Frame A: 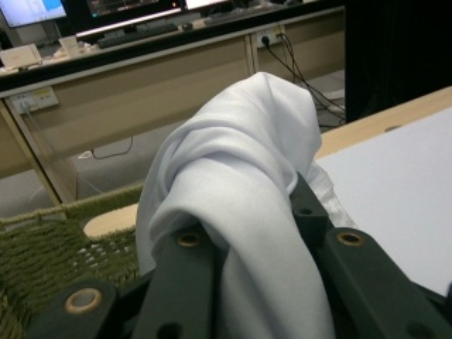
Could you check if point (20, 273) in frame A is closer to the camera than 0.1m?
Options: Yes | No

No

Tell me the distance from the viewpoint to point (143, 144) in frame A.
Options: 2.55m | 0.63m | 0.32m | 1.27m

2.55m

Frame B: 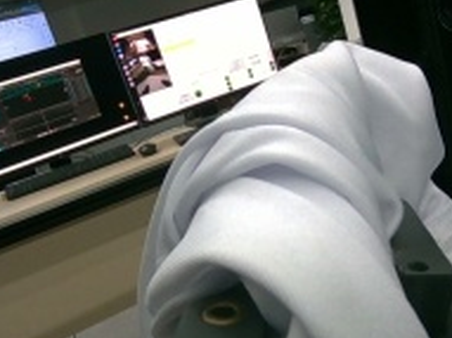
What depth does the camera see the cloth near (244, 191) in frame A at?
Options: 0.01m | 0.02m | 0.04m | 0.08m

0.08m

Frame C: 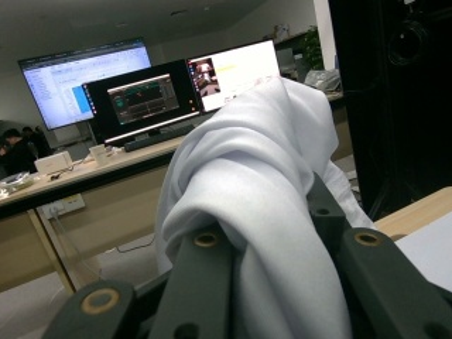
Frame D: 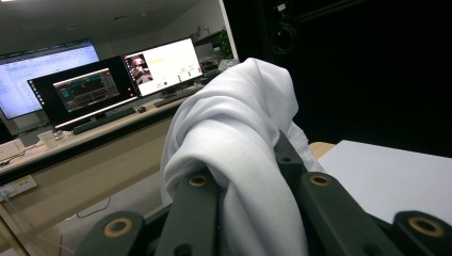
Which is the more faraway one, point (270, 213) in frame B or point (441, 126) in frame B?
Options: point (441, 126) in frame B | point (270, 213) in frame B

point (441, 126) in frame B

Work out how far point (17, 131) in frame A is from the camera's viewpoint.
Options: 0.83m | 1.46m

1.46m

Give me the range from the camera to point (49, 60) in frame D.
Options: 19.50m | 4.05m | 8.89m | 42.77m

4.05m

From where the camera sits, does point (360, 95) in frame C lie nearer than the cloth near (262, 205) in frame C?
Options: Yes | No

No

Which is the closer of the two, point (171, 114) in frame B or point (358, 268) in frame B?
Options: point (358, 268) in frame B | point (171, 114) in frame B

point (358, 268) in frame B

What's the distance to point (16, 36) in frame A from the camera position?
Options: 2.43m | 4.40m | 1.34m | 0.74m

4.40m

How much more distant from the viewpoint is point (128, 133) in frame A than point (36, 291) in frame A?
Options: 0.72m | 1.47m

1.47m

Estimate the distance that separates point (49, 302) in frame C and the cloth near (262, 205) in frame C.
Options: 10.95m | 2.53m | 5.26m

2.53m

